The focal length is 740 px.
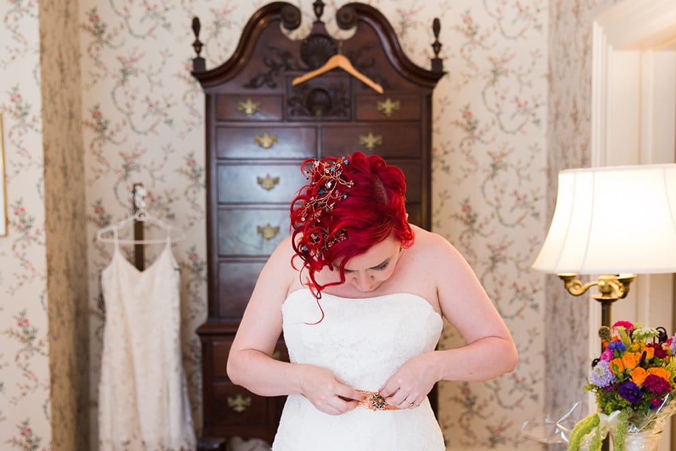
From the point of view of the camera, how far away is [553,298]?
3.88 meters

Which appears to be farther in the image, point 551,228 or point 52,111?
point 52,111

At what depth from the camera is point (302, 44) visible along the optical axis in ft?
11.5

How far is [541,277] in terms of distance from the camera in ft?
13.3

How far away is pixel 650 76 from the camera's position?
303cm

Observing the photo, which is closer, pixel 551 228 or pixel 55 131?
pixel 551 228

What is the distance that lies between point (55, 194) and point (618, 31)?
2.52 m

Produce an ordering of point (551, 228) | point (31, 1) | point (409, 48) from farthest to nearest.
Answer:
point (409, 48) > point (31, 1) > point (551, 228)

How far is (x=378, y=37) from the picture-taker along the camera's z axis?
11.6 feet

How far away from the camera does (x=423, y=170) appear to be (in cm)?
350

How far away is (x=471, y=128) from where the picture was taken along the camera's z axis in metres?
4.00

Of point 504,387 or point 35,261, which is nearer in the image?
point 35,261

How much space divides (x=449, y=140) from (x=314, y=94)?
0.88m

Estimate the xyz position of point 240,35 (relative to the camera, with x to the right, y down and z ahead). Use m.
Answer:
(-0.49, -0.96, 3.76)

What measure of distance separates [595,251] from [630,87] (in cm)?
124

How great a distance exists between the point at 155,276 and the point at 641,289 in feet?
7.05

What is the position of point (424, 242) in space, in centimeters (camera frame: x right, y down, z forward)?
(21, 4, 183)

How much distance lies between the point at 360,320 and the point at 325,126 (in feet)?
6.17

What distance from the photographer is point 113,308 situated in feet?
11.3

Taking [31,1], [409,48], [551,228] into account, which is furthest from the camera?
[409,48]

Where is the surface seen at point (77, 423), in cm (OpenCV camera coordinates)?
(-132, 101, 371)

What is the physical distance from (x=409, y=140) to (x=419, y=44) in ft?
2.34

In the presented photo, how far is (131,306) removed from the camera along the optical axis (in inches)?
137
